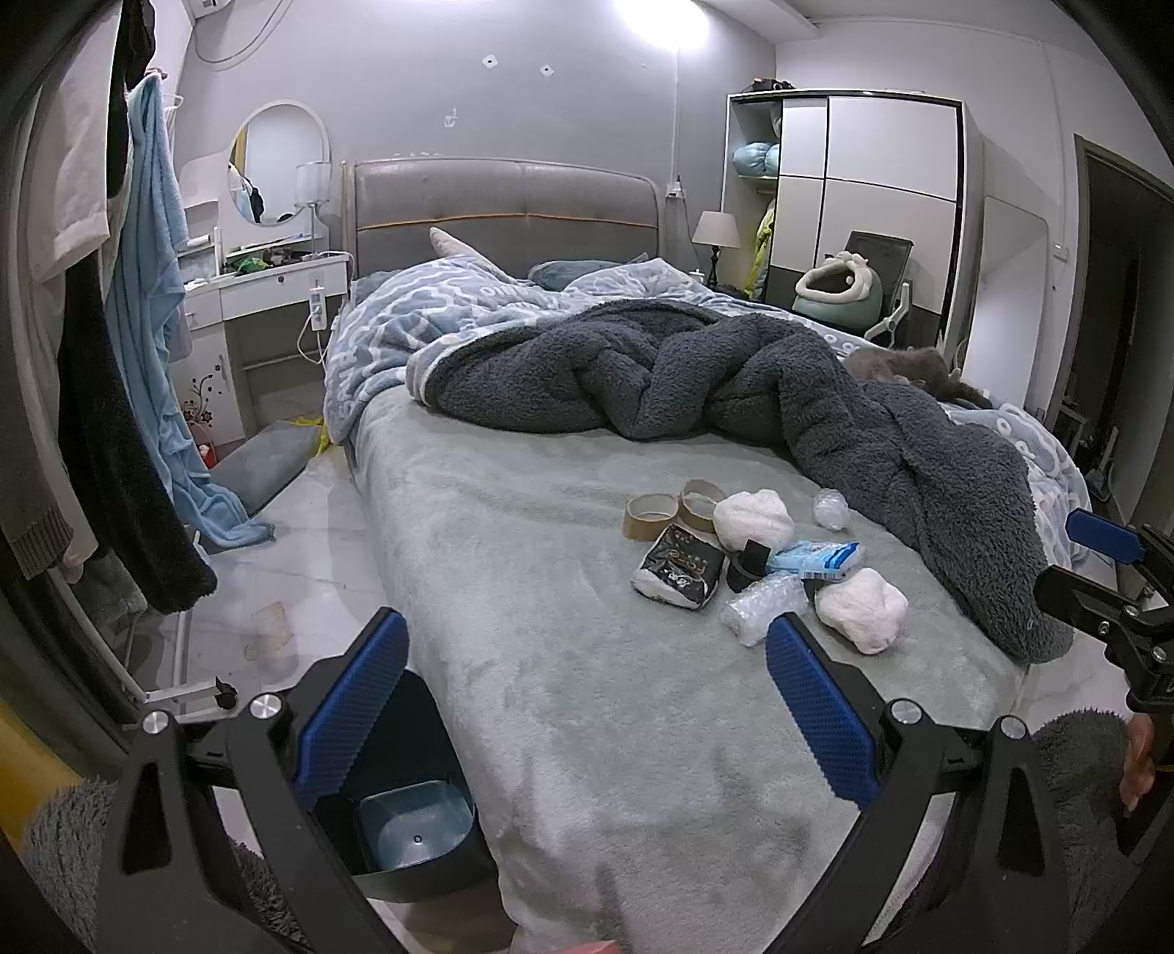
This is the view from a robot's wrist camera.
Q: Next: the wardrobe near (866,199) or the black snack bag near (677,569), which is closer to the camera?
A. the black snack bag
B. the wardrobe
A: A
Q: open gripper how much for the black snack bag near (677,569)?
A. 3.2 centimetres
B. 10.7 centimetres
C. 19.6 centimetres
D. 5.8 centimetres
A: D
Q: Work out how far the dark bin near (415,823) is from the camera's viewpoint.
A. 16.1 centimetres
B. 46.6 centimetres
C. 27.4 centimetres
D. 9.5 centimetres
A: B
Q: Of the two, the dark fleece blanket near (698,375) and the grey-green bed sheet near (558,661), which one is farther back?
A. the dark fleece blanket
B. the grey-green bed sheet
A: A
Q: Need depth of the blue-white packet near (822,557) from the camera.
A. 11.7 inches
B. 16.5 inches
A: A
